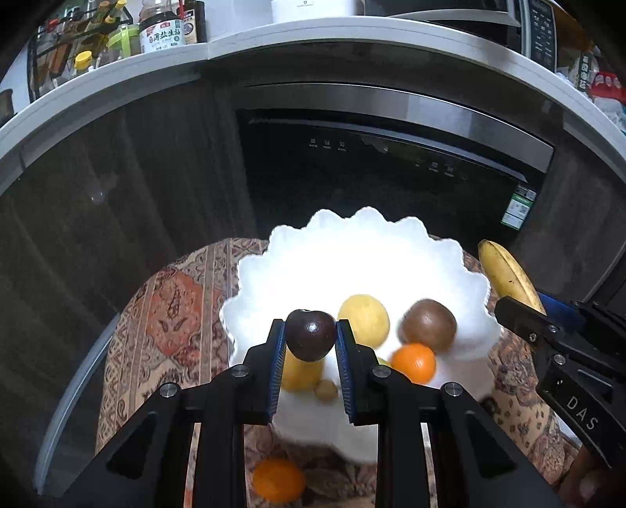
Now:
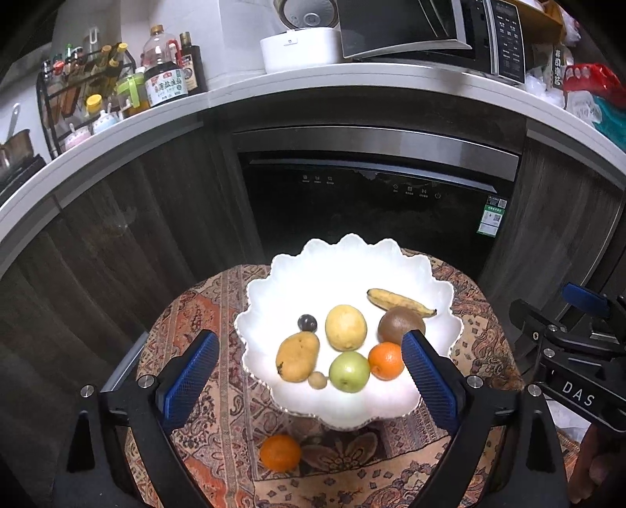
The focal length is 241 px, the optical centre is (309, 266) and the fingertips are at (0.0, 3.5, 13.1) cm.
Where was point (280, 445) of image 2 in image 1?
[279, 473]
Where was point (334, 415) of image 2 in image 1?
[347, 439]
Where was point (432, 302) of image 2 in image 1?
[464, 296]
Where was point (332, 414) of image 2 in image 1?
[345, 438]
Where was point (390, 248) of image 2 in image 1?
[414, 228]
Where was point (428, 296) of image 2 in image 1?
[459, 290]
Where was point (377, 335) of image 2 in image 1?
[401, 335]
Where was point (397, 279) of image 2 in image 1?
[421, 266]
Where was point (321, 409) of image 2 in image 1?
[333, 432]
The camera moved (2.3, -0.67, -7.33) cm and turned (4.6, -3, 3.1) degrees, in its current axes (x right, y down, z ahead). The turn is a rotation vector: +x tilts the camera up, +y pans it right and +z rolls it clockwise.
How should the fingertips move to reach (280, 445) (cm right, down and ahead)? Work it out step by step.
In image 1: (279, 473)
Lens distortion: too large to triangulate
Depth ≈ 20.0 cm
Right of the camera ≈ -3.1 cm
Down from the camera ≈ 18.9 cm
Offset = (right, down, depth) − fingertips = (-3.1, 18.9, 20.0) − (0.0, 3.5, 13.1) = (-3.1, 15.4, 6.9) cm
Between the fingers? no
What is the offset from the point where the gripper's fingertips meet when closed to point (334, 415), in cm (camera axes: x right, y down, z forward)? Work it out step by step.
In image 1: (347, 439)
Lens distortion: too large to triangulate
Depth ≈ 21.7 cm
Right of the camera ≈ 2.6 cm
Down from the camera ≈ 15.7 cm
Offset = (right, down, depth) − fingertips = (2.6, 15.7, 21.7) − (0.0, 3.5, 13.1) = (2.6, 12.2, 8.6) cm
Between the fingers? no
